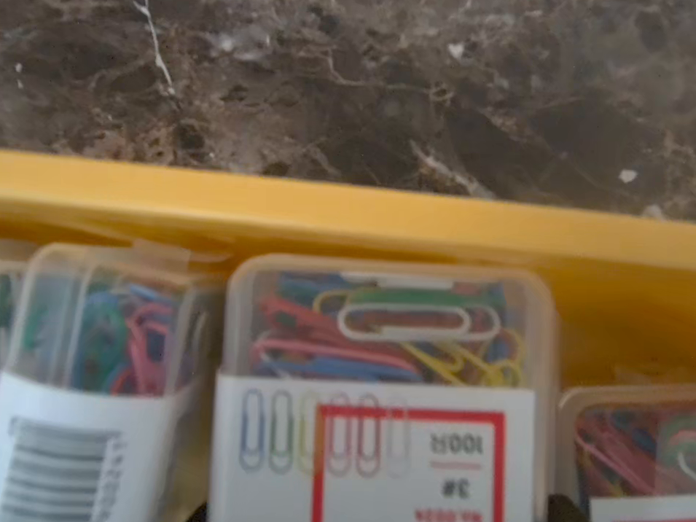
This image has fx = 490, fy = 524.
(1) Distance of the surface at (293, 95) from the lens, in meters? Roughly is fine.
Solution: 0.13 meters
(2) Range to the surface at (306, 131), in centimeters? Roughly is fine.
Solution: 13 centimeters
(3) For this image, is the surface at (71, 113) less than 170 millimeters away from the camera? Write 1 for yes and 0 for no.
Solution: 1
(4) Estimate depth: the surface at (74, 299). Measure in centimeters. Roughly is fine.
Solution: 8 centimeters
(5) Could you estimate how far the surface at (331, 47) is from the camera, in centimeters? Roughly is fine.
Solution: 13 centimeters
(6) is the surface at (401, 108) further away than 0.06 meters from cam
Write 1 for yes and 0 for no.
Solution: 1
